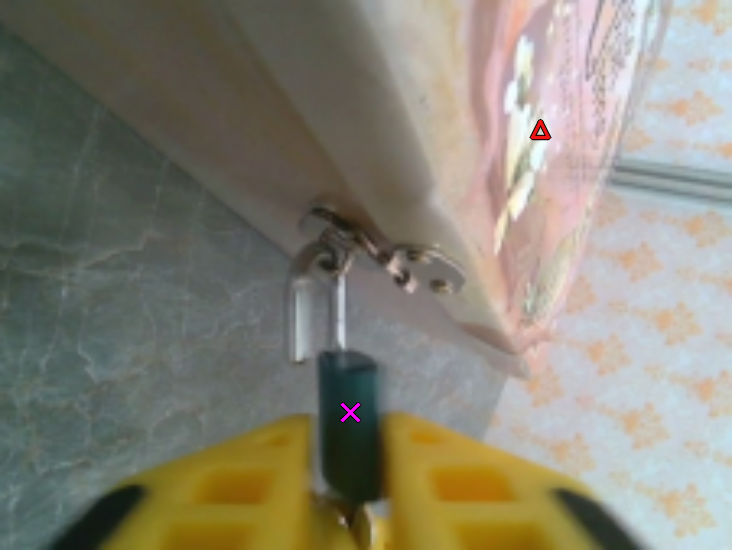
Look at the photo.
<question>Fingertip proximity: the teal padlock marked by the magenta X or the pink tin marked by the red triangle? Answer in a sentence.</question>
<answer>Given the teal padlock marked by the magenta X and the pink tin marked by the red triangle, the closer one to the gripper is the teal padlock.</answer>
